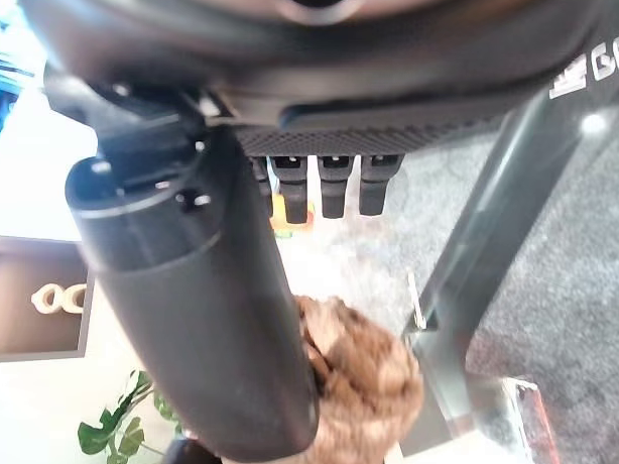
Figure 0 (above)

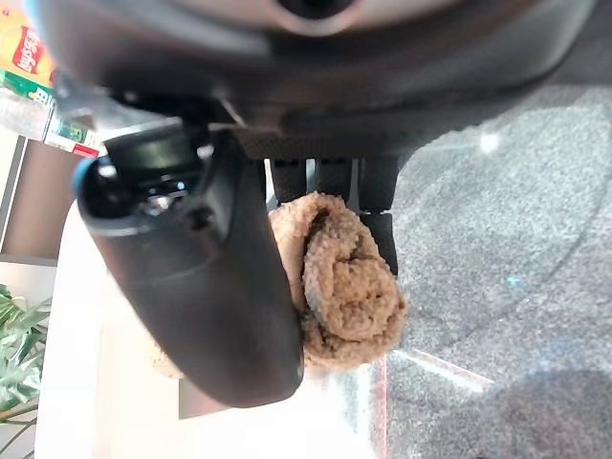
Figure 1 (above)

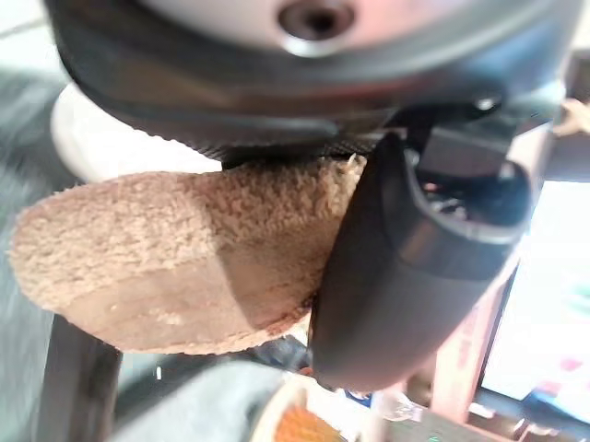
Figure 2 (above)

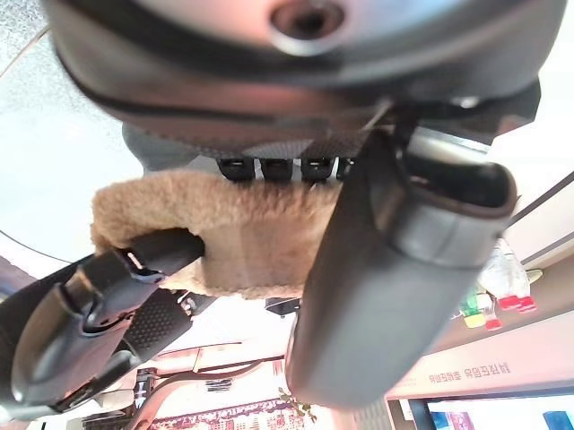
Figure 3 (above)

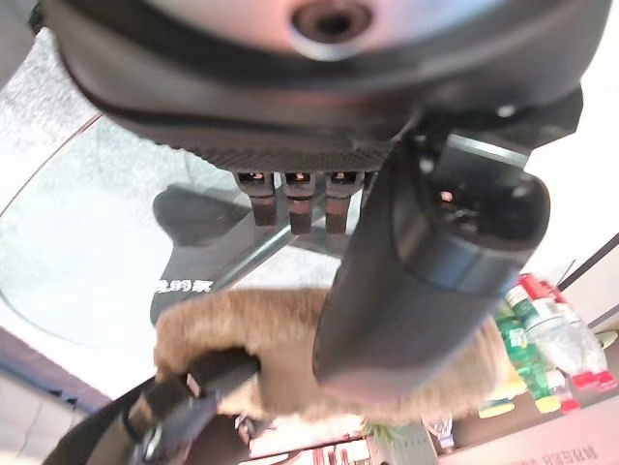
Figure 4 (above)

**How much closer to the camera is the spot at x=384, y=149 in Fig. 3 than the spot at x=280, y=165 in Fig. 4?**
2.1 cm

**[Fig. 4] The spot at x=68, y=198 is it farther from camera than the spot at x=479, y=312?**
yes

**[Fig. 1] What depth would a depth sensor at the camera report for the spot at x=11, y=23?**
approx. 30.9 cm

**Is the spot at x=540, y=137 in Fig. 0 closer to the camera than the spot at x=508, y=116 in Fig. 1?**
yes

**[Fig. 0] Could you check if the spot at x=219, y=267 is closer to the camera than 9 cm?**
yes

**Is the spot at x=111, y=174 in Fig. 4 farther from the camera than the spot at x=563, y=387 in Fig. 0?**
yes

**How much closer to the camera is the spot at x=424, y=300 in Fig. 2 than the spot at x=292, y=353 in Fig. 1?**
3.4 cm

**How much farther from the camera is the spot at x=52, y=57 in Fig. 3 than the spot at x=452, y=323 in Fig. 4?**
47.3 cm

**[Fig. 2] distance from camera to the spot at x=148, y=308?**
approx. 8.8 cm

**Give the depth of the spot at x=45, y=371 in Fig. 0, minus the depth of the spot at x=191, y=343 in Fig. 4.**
100.4 cm

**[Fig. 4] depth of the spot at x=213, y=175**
approx. 70.6 cm

